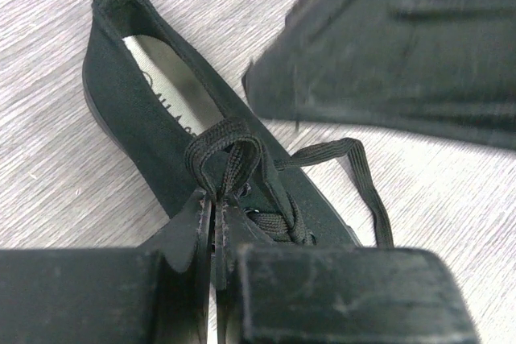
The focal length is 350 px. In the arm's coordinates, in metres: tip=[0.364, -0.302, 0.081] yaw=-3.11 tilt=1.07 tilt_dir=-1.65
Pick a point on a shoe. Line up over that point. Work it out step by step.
Shoe: at (134, 110)
Spot straight below the gripper: (190, 201)
Gap right in the picture ≈ -0.034 m
Gap up in the picture ≈ 0.037 m
Picture right, in the arm's axes = (cos(yaw), sin(yaw)) = (cos(-3.11), sin(-3.11)) = (-1.000, -0.032)
Picture up, in the arm's axes = (-sin(yaw), cos(yaw)) = (0.032, -1.000)
Move = gap right * picture right + gap up * picture up = -0.034 * (-1.000, -0.032) + 0.037 * (0.032, -1.000) = (0.035, -0.036) m
New position = tip + move = (0.364, -0.302) + (0.035, -0.036) = (0.399, -0.338) m
Distance to move = sqrt(0.035^2 + (-0.036)^2) = 0.050 m
Already lined up (within 0.02 m)? 0.050 >= 0.02, so no
